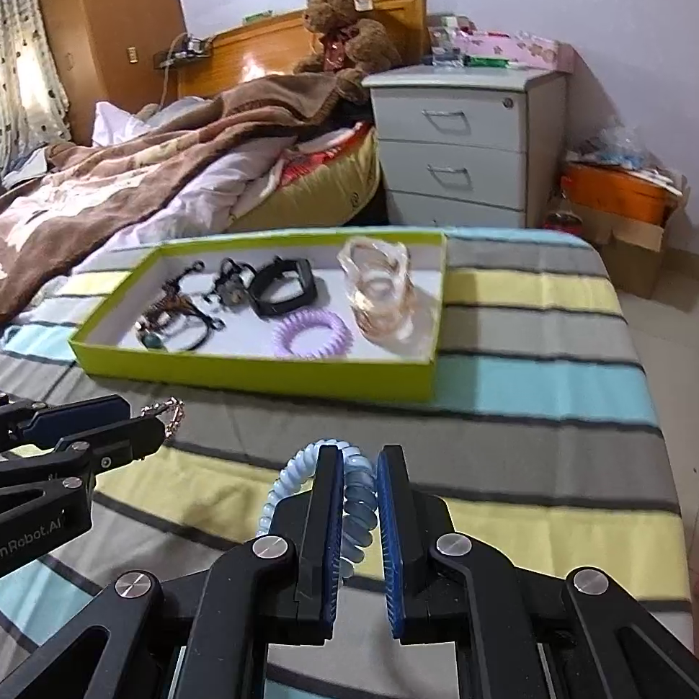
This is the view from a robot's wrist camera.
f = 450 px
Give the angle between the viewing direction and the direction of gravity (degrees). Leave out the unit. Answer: 50
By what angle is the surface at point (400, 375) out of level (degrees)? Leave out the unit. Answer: 89
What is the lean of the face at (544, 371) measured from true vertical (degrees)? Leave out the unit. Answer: 90
